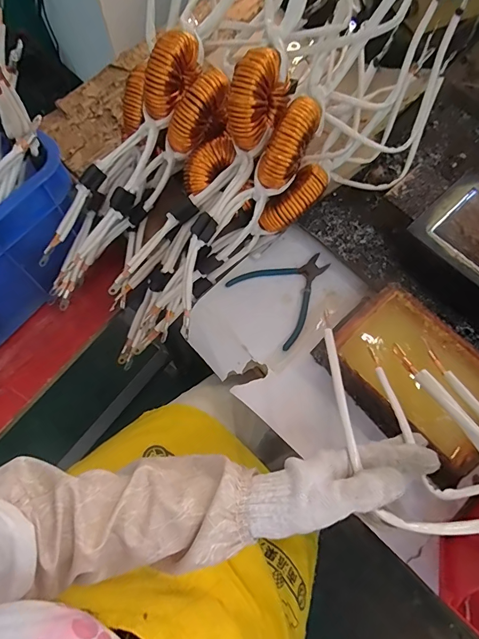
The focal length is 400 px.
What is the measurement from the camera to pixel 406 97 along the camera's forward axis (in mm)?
633

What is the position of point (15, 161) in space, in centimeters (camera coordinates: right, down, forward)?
(-26.4, -18.6, 47.3)

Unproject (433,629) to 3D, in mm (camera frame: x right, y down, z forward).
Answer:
(527, 839, 1088)

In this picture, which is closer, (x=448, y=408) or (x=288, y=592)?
(x=448, y=408)

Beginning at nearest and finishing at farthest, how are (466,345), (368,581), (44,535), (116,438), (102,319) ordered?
(44,535) < (466,345) < (116,438) < (102,319) < (368,581)

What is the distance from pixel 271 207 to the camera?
21.48 inches

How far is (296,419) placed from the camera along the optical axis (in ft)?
1.638

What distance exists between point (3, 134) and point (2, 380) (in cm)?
35.0

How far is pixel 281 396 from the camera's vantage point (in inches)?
20.21

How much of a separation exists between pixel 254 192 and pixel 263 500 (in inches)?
14.24

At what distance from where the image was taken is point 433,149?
0.669m

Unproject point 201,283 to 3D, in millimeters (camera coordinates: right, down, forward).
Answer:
(-53, -51, 571)

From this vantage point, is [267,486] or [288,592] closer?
[267,486]

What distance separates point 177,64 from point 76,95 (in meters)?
0.327

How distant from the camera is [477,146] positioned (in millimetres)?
670

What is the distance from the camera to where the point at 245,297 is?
1.903ft

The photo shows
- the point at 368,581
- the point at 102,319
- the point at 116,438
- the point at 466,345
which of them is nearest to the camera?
the point at 466,345

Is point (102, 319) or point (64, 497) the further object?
point (102, 319)

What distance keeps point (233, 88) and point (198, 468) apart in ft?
1.368

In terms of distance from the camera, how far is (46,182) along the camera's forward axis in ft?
1.662

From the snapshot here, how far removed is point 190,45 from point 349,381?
47.8 cm

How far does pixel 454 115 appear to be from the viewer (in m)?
0.691

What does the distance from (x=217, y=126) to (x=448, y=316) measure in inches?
16.87
